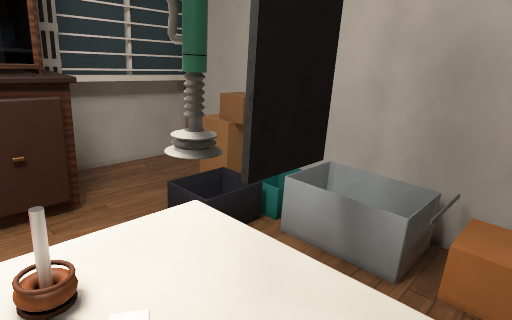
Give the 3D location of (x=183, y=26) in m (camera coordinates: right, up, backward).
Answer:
(-0.050, 0.092, -0.241)

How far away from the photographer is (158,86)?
352.5cm

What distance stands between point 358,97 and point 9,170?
2238 mm

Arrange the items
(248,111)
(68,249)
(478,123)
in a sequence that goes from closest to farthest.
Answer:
1. (68,249)
2. (248,111)
3. (478,123)

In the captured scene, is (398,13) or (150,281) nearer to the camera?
(150,281)

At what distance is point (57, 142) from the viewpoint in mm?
2174

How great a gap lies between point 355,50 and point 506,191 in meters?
1.255

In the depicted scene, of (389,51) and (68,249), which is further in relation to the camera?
(389,51)

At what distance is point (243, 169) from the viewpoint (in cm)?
136.6

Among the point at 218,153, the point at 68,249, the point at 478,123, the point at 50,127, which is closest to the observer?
the point at 218,153

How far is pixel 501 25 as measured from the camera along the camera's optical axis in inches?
72.46

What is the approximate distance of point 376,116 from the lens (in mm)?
2384

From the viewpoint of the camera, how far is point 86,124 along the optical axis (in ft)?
10.143

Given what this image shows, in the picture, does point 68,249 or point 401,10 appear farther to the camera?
point 401,10

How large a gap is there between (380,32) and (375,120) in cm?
57.0

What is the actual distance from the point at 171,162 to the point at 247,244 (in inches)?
114.35

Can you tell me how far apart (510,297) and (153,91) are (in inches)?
125.09

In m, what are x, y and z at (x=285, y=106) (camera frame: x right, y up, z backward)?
(0.120, 0.217, -1.420)

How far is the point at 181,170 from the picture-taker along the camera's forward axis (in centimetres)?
332.0

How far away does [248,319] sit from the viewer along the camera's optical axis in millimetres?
542

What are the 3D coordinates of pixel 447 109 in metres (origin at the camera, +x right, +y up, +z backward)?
(1.140, 0.301, -2.083)

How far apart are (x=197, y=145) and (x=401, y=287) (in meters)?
1.876

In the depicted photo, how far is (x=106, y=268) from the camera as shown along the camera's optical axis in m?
0.641
